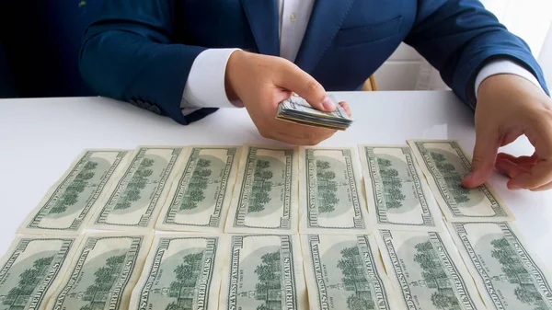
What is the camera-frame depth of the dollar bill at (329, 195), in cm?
55.3
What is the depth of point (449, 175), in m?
0.570
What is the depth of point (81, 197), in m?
0.541
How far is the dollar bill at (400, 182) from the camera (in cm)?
55.7
